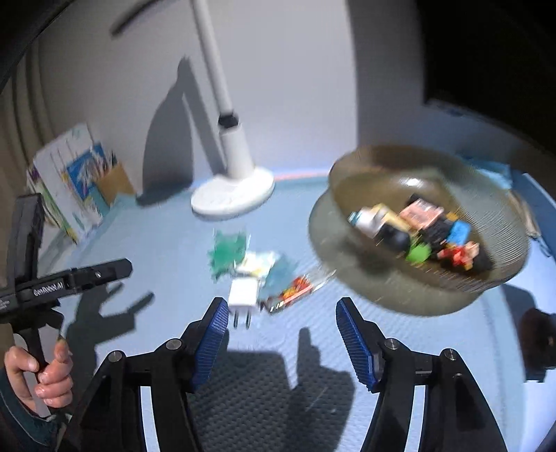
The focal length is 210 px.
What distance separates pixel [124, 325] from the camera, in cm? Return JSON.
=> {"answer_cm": 20.9}
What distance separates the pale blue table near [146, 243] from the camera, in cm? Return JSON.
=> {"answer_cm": 32.2}
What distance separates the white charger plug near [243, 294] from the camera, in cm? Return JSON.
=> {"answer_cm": 19.2}
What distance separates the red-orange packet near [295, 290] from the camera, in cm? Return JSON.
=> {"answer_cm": 20.4}
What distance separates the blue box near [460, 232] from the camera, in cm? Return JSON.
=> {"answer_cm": 20.8}
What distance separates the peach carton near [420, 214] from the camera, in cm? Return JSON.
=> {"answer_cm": 23.5}
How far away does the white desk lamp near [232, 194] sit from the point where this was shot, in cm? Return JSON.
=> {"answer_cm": 34.8}
